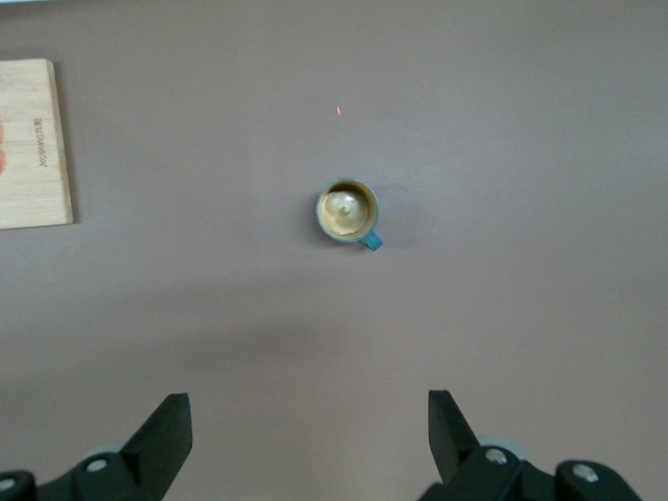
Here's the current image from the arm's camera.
The camera sees the cup at x=348, y=212 at a depth of 61 cm.
From the lens, the spot at x=91, y=420 is about 63 cm away.
From where the picture was taken, the spot at x=145, y=163 is about 60 cm away.
Along the camera's viewing axis, the spot at x=230, y=301 is 62 cm out.
The camera sees the spot at x=522, y=219 at a depth of 62 cm.
Measured from the camera, the spot at x=6, y=145 is 58 cm away.
The spot at x=463, y=229 appears at a camera distance of 62 cm.
